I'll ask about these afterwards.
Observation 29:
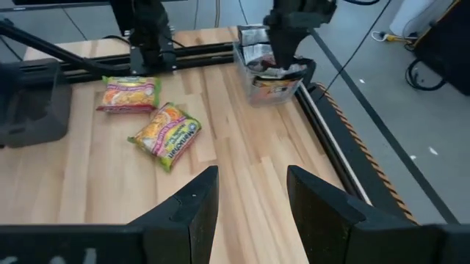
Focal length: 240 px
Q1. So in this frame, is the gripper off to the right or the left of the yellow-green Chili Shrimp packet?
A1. Right

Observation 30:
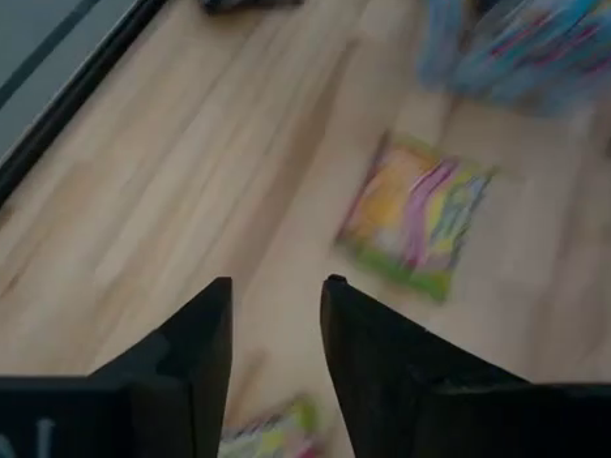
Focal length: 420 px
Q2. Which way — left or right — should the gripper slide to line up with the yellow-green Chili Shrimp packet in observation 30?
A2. Right

